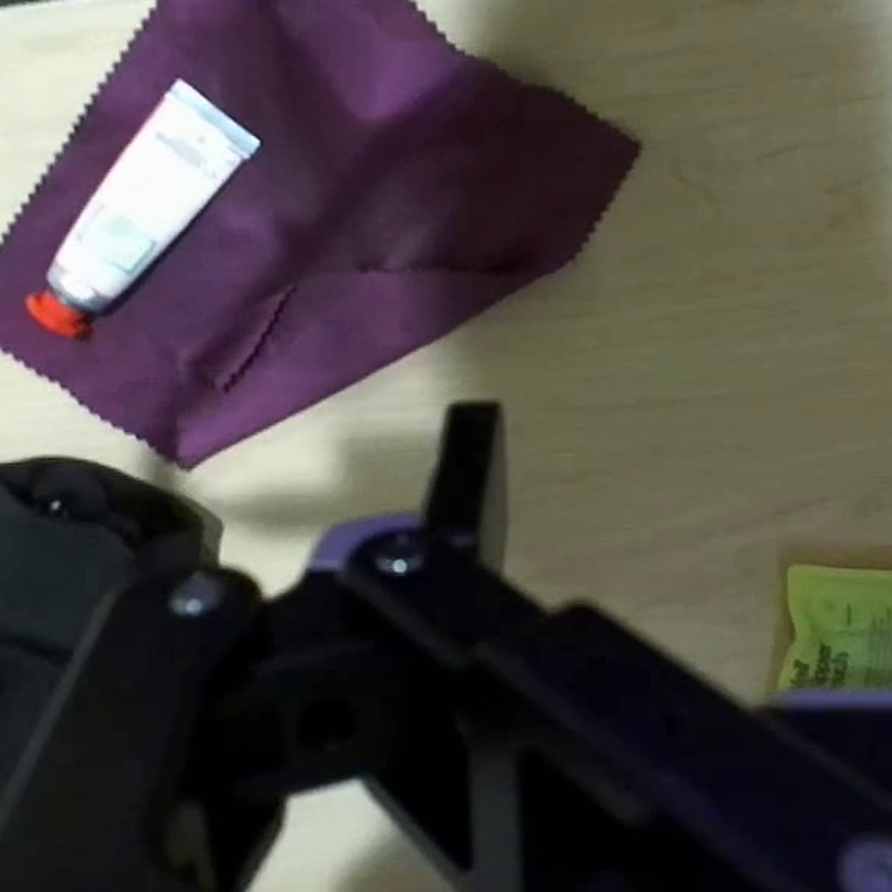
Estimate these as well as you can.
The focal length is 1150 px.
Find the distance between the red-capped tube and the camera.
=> 0.352 meters
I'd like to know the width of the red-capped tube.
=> 0.026 meters
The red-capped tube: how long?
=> 0.088 meters
